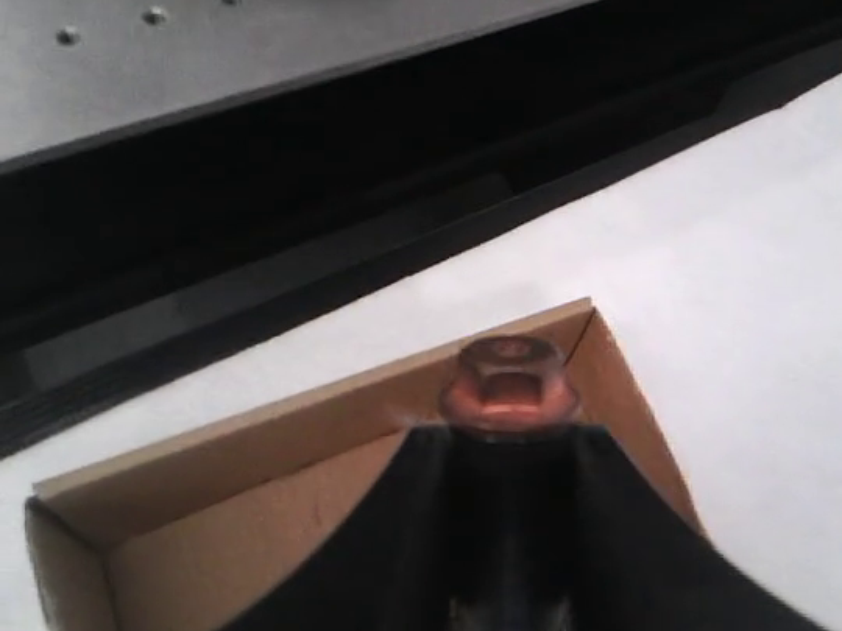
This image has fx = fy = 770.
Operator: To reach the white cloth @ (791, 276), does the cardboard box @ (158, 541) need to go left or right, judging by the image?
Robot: right
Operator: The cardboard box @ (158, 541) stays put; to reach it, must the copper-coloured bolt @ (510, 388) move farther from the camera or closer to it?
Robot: farther
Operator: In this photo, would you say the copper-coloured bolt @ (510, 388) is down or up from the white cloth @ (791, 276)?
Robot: down
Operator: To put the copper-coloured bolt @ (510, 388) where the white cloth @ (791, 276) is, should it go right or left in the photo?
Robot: right
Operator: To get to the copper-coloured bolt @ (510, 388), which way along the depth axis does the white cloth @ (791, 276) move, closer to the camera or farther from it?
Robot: closer
